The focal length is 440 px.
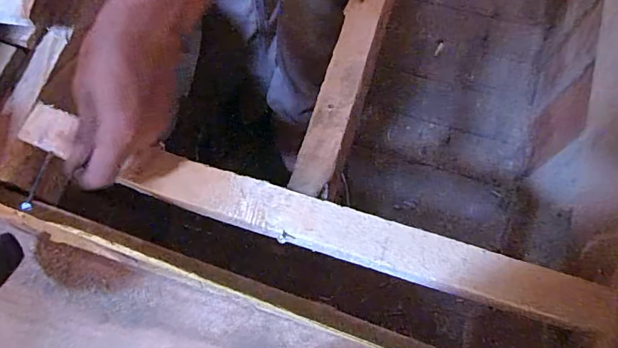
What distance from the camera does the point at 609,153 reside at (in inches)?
16.48

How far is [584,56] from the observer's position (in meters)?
0.665

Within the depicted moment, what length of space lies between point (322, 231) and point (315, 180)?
0.136ft

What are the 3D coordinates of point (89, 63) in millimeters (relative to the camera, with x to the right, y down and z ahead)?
(-144, -72, 282)

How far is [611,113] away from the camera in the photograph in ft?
1.430

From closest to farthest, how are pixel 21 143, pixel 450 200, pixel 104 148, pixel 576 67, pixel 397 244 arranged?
pixel 104 148, pixel 397 244, pixel 21 143, pixel 576 67, pixel 450 200

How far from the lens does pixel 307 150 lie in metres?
0.365

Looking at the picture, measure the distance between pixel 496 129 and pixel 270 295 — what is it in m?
0.645

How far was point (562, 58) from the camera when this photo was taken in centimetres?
75.1

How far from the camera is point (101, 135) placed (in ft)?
0.937

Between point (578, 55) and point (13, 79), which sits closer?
point (13, 79)

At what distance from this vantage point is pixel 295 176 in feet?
1.172

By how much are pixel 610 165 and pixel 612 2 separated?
0.219m

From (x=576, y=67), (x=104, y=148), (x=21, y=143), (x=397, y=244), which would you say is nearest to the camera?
(x=104, y=148)

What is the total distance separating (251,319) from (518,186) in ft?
2.045

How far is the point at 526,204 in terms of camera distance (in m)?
0.747

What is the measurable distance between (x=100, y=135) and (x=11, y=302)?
13.4 cm

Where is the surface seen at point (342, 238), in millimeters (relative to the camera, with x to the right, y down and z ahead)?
(26, 50, 340)

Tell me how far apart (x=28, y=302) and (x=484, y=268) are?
1.077 feet

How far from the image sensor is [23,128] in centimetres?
36.2

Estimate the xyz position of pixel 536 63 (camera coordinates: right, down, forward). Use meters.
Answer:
(0.432, -0.209, 0.863)

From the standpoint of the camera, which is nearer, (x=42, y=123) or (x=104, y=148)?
(x=104, y=148)

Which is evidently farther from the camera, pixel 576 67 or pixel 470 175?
pixel 470 175
